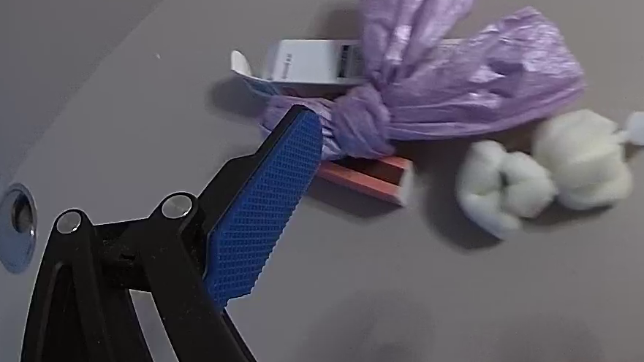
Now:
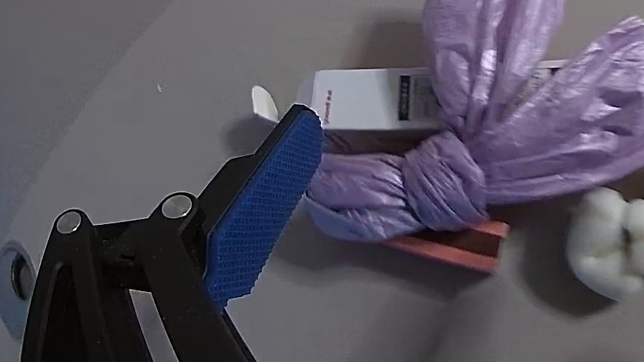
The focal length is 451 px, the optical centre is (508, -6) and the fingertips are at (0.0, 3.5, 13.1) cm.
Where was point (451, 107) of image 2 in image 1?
[371, 64]
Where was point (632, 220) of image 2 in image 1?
[508, 165]
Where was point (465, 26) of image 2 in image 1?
[388, 6]
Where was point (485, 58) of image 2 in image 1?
[400, 30]
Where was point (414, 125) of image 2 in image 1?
[348, 81]
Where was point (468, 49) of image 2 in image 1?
[387, 23]
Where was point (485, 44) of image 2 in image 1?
[401, 19]
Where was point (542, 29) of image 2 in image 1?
[450, 12]
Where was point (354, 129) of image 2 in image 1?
[304, 82]
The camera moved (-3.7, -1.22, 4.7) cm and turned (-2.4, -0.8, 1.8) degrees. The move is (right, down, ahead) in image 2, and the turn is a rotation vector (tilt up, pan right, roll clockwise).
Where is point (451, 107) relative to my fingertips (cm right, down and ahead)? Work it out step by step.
Match in image 1: (371, 64)
Lens distortion: too large to triangulate
Depth by eye ≈ 14.0 cm
Right of the camera = (x - centre x) * depth / focal length = (451 - 508) * 14.0 / 451 = -1.8 cm
Down from the camera = (y - centre y) * depth / focal length = (107 - (-6)) * 14.0 / 451 = 3.5 cm
From the fingertips = (right, down, depth) - fingertips = (-1.8, 3.5, 14.0) - (0.0, 3.5, 13.1) = (-1.8, 0.0, 0.9) cm
Between the fingers? maybe
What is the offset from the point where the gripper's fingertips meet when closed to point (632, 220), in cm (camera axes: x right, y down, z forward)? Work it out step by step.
Match in image 1: (508, 165)
Lens distortion: too large to triangulate
Depth by eye ≈ 13.4 cm
Right of the camera ≈ 4.2 cm
Down from the camera ≈ 7.6 cm
From the fingertips = (right, down, depth) - fingertips = (4.2, 7.6, 13.4) - (0.0, 3.5, 13.1) = (4.2, 4.1, 0.3) cm
Between the fingers? no
